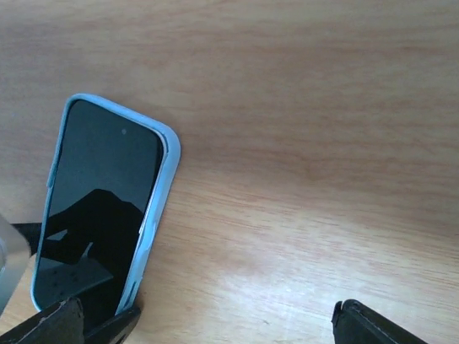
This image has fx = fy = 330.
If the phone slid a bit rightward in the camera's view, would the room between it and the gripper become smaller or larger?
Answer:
Smaller.
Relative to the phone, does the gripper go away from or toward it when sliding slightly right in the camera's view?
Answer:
Away from.
